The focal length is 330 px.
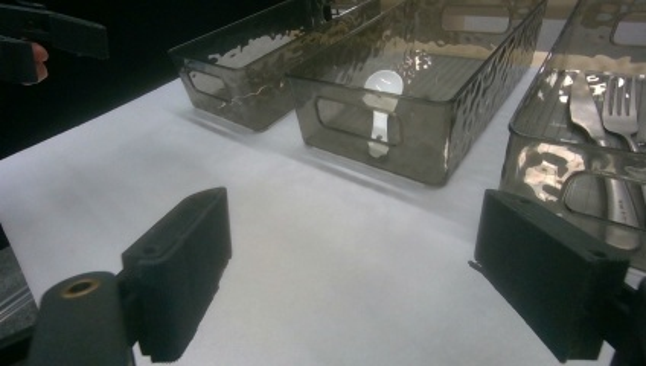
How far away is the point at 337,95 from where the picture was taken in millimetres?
266

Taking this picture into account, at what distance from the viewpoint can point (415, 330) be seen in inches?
7.33

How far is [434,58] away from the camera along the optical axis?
1.448 feet

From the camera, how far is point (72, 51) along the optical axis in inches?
10.13

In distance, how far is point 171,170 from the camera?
350 millimetres

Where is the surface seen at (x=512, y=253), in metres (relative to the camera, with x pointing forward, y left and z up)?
(0.083, -0.048, -0.018)

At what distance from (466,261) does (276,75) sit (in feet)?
0.88

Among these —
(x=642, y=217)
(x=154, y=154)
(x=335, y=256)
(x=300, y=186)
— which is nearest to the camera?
(x=642, y=217)

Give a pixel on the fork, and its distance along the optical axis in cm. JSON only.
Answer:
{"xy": [625, 115], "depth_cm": 29.1}

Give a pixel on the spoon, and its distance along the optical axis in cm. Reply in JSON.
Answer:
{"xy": [380, 99], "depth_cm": 24.1}

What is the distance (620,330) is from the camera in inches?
2.41

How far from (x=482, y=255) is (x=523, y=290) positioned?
1.6cm

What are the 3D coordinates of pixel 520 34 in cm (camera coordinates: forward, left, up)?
(29.9, -18.1, 13.7)

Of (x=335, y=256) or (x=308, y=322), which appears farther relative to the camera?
(x=335, y=256)

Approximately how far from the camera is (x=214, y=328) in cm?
20.7

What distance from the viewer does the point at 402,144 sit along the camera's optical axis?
0.836ft

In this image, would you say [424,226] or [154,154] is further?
[154,154]

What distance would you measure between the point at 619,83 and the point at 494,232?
14.37 inches

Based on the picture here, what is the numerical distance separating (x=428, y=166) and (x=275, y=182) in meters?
0.14
